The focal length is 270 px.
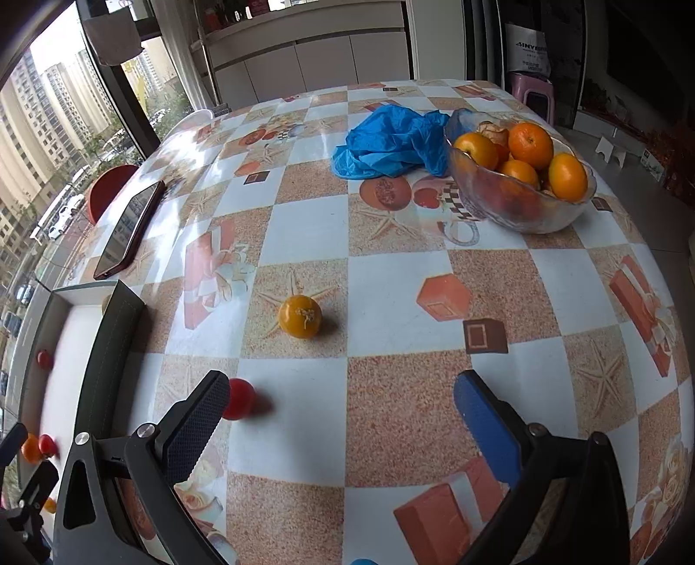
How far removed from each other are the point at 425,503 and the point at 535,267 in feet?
0.511

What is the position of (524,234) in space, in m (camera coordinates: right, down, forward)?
(0.135, -0.046, 0.158)

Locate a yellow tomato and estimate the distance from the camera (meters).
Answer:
(300, 315), 0.132 meters

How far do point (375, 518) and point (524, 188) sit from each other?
186 mm

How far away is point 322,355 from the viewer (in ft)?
0.458

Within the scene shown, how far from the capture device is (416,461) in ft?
0.340

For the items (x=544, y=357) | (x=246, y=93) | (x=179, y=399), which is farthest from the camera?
(x=246, y=93)

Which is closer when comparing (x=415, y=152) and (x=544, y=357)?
(x=544, y=357)

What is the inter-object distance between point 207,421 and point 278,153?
283mm

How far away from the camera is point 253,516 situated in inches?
3.83

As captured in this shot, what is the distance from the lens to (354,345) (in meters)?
0.140

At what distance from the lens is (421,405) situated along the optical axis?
11.7 centimetres

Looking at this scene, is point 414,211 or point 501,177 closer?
point 501,177

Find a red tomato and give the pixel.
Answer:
(238, 398)

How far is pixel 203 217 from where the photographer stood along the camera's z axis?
0.231 metres

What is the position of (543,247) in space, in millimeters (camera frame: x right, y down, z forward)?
(147, -36, 151)

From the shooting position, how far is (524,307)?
0.132 meters

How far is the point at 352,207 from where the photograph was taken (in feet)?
0.643

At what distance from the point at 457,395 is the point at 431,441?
0.084 feet
